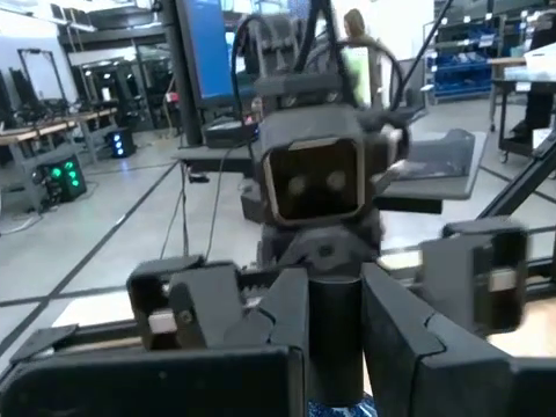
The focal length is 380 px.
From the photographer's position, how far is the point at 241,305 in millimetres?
156

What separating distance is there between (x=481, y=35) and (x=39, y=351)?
5879 mm

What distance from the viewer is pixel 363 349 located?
0.09 metres

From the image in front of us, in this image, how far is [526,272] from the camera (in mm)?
164

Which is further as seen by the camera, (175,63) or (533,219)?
(533,219)

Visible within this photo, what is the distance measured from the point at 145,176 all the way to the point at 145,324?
4.89 m

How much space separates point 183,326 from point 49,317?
2.40 meters

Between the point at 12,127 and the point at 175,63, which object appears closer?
the point at 175,63

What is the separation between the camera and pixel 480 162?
807 mm

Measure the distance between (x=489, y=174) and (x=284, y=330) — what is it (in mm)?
3848

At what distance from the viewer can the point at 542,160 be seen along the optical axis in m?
0.42

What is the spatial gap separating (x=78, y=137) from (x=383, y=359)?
5.82m

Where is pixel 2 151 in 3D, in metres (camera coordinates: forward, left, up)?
(4.008, 2.825, 0.590)

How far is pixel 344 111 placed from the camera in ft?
0.60

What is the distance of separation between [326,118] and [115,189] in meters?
4.68

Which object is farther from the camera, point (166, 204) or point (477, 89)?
point (477, 89)

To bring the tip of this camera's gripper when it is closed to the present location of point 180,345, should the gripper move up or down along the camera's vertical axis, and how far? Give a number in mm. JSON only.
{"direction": "down", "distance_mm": 46}

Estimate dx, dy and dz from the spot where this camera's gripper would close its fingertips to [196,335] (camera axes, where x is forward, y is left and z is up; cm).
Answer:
(5.4, 5.2, -3.4)

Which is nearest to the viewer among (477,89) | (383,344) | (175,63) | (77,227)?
(383,344)

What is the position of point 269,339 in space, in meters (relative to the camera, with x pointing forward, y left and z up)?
(0.063, 0.001, -0.022)

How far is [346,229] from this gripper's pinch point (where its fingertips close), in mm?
77

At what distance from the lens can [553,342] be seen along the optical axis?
0.41m

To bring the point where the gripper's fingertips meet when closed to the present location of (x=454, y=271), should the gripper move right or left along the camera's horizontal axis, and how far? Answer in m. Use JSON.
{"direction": "right", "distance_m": 0.056}

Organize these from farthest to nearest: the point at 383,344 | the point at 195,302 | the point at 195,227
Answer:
the point at 195,227
the point at 195,302
the point at 383,344

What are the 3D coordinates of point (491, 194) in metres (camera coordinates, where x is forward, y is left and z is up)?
(2.916, -1.727, 0.117)

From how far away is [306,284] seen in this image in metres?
0.09

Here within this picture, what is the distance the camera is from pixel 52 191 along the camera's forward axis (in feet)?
13.39
